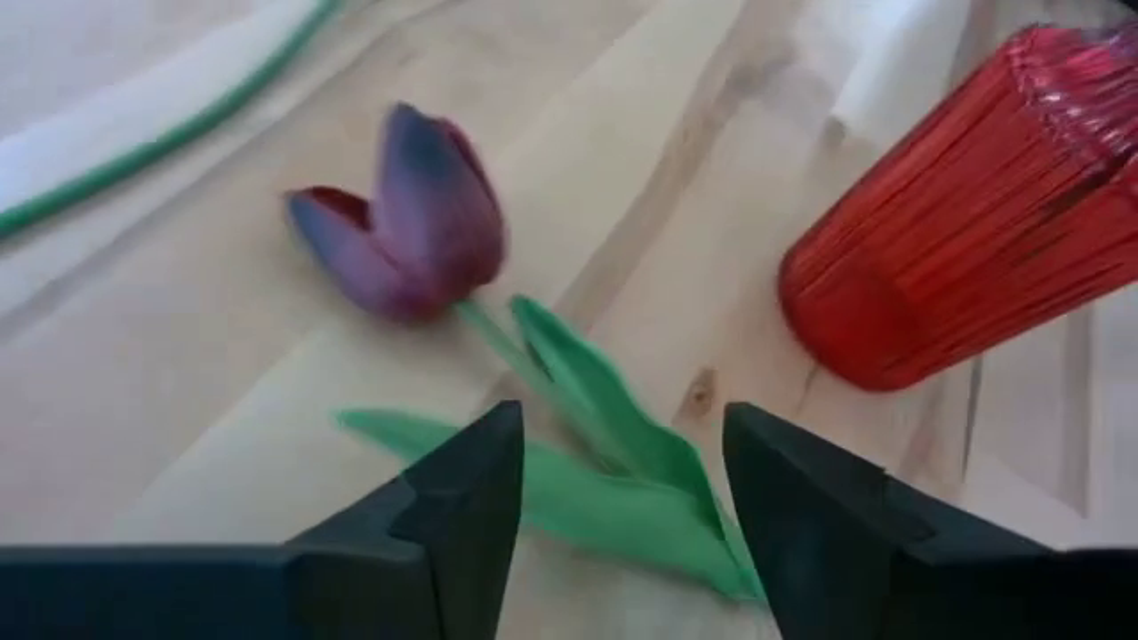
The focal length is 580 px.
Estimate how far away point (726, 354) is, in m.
0.171
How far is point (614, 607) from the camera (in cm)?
13.0
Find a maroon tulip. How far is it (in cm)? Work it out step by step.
Pixel: (409, 251)
Opposite edges: (334, 278), (480, 164)
Span in pixels = sqrt((480 - 334)^2 + (278 - 164)^2) = 185 px
Physical span: about 4.3 cm
Depth = focal length * physical span / span in pixels = 580 * 4.3 / 185 = 13.5 cm
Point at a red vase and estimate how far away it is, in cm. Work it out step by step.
Pixel: (978, 237)
Opposite edges: (917, 128), (1080, 304)
Span in pixels = sqrt((1080 - 917)^2 + (304 - 128)^2) = 240 px
Physical span: about 5.6 cm
Depth = focal length * physical span / span in pixels = 580 * 5.6 / 240 = 13.5 cm
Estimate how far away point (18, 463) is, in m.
0.112
